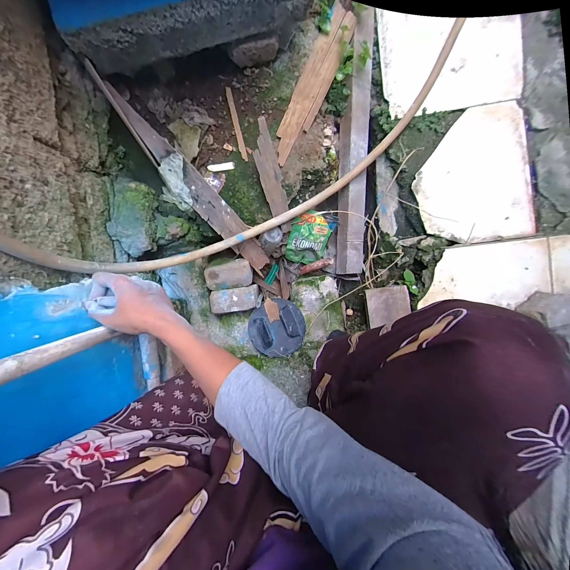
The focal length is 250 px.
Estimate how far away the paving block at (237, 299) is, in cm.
61.5
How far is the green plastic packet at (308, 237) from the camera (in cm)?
64.4
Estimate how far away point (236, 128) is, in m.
0.549
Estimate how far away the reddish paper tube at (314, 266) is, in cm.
67.9
